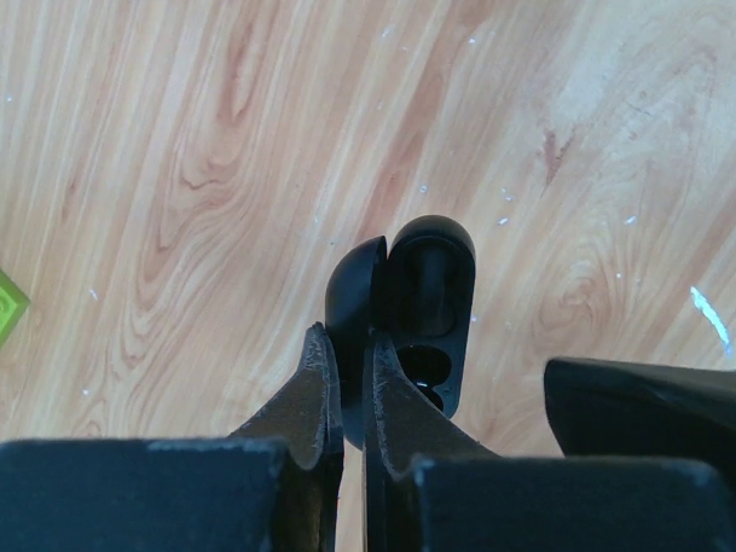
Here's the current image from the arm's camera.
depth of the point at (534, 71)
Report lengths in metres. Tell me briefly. Measured from the camera, the point at (534, 71) is 0.232 metres away.
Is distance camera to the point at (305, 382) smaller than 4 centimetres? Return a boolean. False
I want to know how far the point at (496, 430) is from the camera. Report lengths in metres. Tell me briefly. Along the camera's viewing axis, the point at (496, 430) is 0.259 metres out.
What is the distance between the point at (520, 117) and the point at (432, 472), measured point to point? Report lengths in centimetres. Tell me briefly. Between the point at (520, 117) and the point at (432, 472), the distance is 22.9 centimetres.
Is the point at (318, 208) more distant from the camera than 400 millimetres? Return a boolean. False
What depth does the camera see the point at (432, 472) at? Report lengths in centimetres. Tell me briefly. The distance between the lens and the point at (432, 472) is 3.3 centimetres.
